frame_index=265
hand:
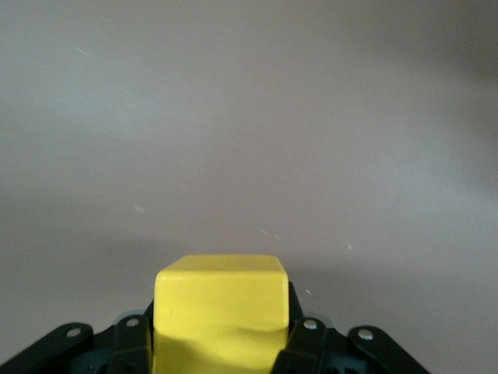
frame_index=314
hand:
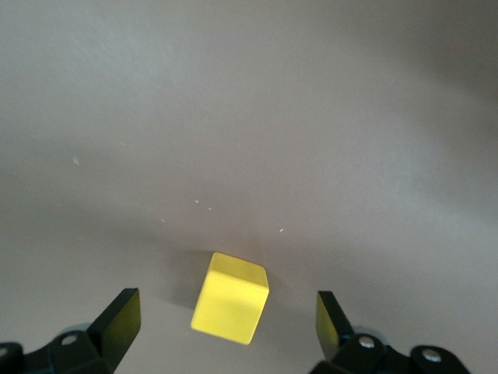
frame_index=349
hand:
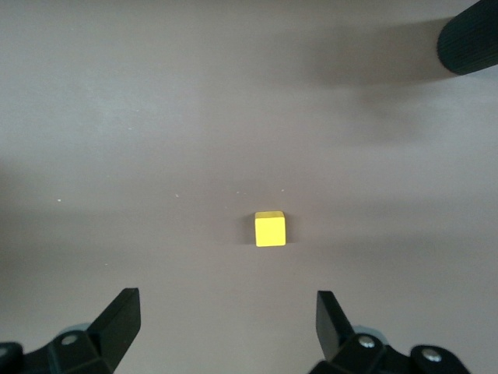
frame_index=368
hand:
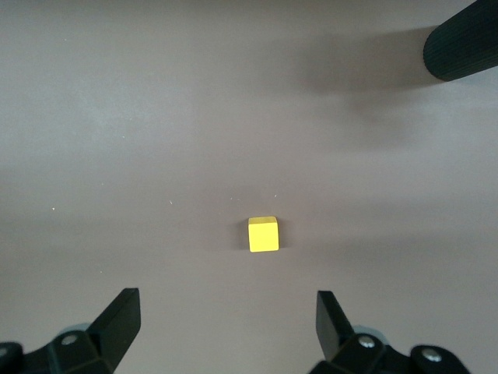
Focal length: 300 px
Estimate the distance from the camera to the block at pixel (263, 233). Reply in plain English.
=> The camera sees the block at pixel (263, 233) at a depth of 50.6cm.
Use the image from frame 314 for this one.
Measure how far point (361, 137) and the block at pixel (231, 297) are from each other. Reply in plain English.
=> The segment joining point (361, 137) and the block at pixel (231, 297) has a length of 17.7cm.
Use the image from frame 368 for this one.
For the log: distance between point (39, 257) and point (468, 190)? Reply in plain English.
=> The distance from point (39, 257) to point (468, 190) is 81.3cm.
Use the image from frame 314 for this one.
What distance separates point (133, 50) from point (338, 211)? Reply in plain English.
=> distance from point (133, 50) to point (338, 211) is roughly 22.9cm
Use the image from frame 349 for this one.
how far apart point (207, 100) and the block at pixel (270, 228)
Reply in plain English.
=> The Euclidean distance from point (207, 100) to the block at pixel (270, 228) measures 24.5cm.
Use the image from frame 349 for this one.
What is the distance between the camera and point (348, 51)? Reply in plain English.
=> Looking through the camera, point (348, 51) is about 50.1cm away.
